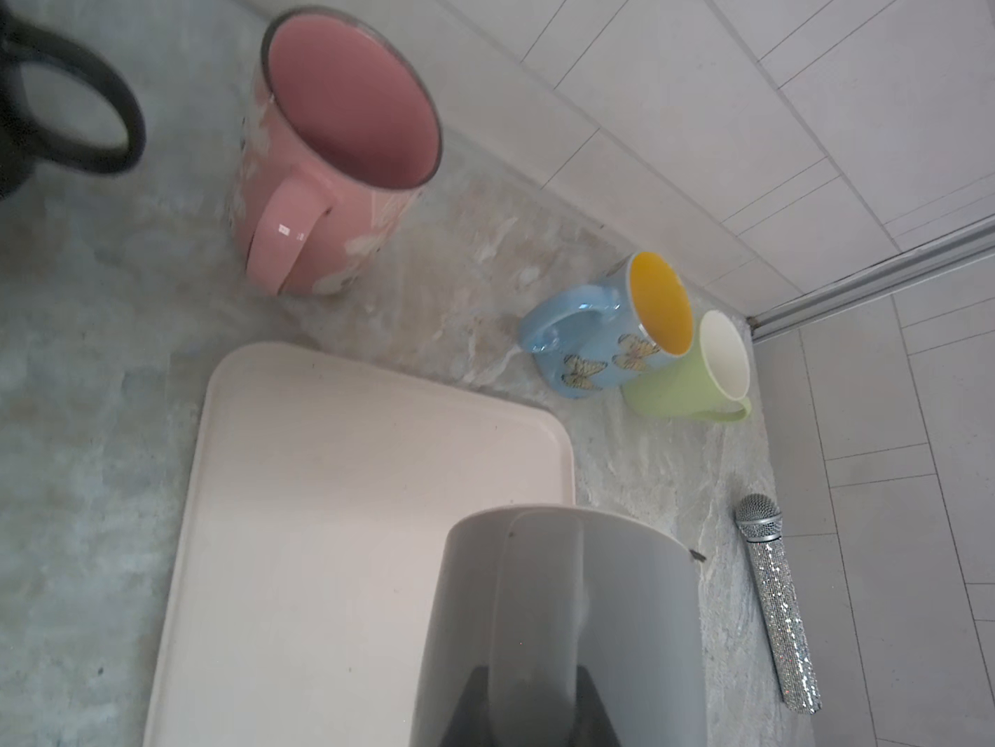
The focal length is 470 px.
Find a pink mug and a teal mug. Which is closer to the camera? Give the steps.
Pink mug: pixel (293, 218), depth ≈ 20.3 cm
Teal mug: pixel (611, 329), depth ≈ 34.7 cm
Compare the depths: 20.3 < 34.7
Closer to the camera: pink mug
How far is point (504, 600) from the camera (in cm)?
8.6
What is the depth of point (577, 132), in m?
0.457
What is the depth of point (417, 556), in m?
0.306
